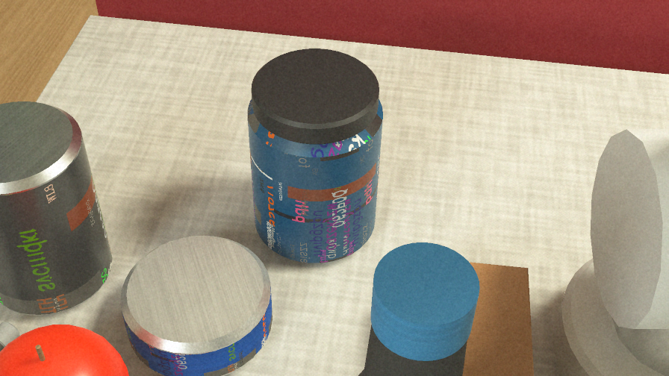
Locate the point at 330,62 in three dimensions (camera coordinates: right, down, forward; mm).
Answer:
(-2, -74, 507)

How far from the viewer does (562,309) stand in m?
0.488

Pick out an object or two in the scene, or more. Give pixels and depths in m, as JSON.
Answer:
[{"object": "can", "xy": [48, 212], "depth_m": 0.460}, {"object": "jar", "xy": [315, 154], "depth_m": 0.478}]

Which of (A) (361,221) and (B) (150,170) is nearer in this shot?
(A) (361,221)

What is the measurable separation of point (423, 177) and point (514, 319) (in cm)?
16.9

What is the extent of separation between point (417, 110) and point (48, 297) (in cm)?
30.3

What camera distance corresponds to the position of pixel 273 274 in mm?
543

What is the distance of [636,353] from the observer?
0.460 metres

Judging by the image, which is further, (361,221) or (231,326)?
(361,221)

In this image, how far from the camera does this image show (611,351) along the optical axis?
464 millimetres

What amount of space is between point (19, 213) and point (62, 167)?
0.033 m

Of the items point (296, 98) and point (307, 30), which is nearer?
point (296, 98)

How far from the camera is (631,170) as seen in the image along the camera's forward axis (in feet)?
1.338

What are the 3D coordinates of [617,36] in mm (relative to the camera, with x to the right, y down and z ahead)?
(237, -127, 725)

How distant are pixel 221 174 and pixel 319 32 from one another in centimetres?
21.7

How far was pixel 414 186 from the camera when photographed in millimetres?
600

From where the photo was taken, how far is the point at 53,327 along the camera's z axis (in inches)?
17.18

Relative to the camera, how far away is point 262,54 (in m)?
0.706
